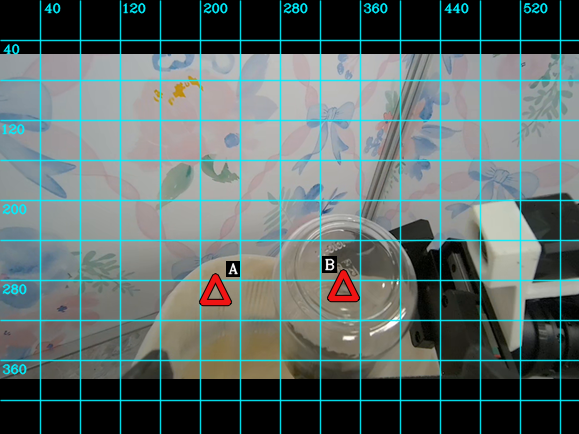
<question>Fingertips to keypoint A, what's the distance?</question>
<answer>247 millimeters</answer>
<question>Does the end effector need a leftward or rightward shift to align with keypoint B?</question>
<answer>Right</answer>
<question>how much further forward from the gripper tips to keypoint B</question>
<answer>57 millimeters</answer>
